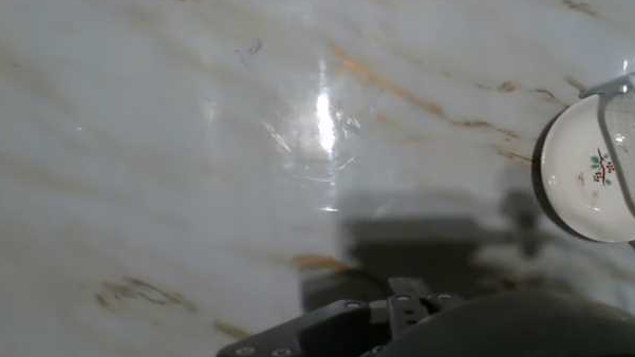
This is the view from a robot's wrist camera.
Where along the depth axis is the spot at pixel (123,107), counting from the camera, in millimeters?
350 millimeters

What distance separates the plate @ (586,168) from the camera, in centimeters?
33.6 centimeters

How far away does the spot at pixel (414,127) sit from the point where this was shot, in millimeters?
345 millimeters

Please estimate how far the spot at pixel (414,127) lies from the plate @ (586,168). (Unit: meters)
0.124 meters

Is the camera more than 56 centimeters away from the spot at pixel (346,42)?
no

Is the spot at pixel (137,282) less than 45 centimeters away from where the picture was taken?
yes

